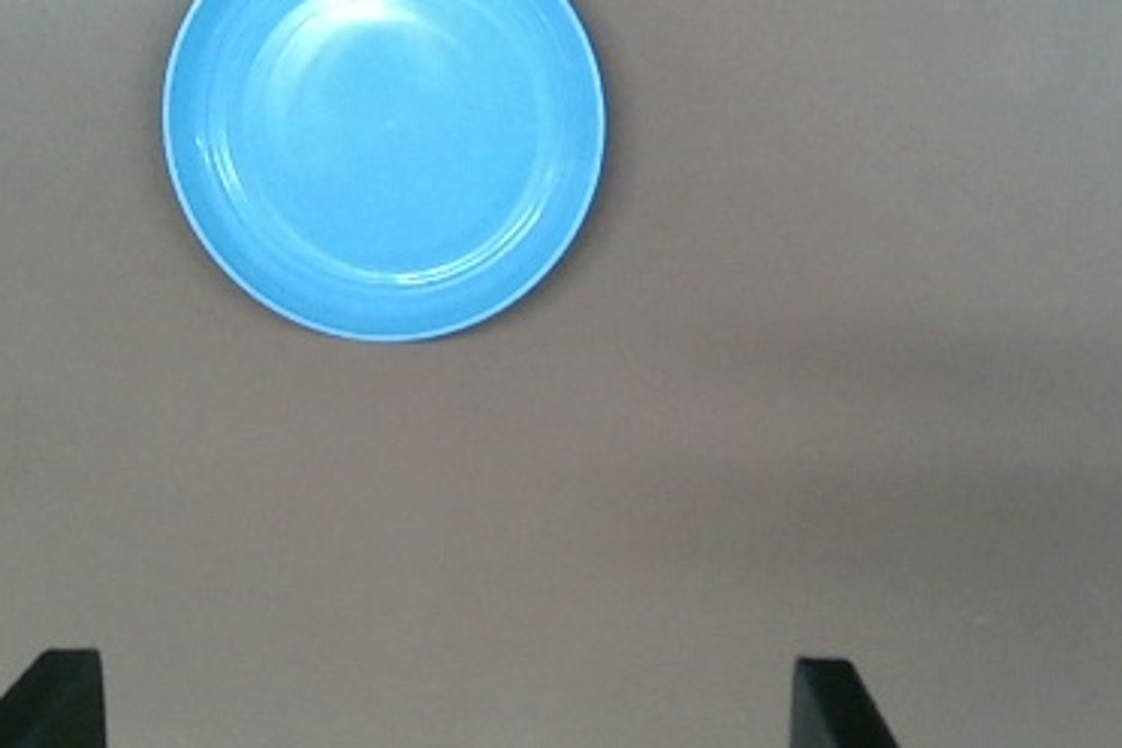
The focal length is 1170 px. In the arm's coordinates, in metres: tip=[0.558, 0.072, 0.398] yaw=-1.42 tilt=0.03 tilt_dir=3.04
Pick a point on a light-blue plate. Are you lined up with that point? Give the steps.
Light-blue plate: pixel (384, 82)
Going straight down, the gripper lands at: (511, 258)
Offset right in the picture ≈ -0.056 m
Offset up in the picture ≈ 0.082 m
Picture right, in the arm's axes = (cos(yaw), sin(yaw)) = (cos(-1.42), sin(-1.42)) = (0.150, -0.989)
Picture up, in the arm's axes = (-sin(yaw), cos(yaw)) = (0.989, 0.150)
Move = offset right * picture right + offset up * picture up = -0.056 * (0.150, -0.989) + 0.082 * (0.989, 0.150) = (0.073, 0.068) m
Goal = tip + move = (0.558, 0.072) + (0.073, 0.068) = (0.631, 0.140) m
Distance to move = sqrt(0.073^2 + 0.068^2) = 0.100 m
Lined up (within 0.02 m)? 0.100 >= 0.02, so no
